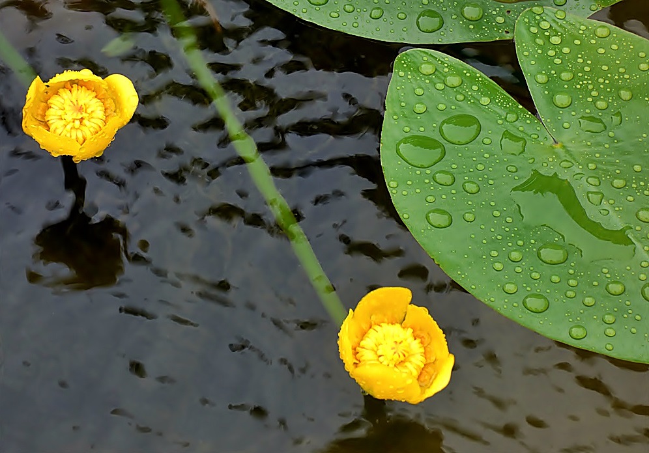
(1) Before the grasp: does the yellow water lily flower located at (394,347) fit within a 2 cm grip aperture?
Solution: No.
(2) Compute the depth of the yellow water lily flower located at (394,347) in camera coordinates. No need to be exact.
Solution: About 0.34 m.
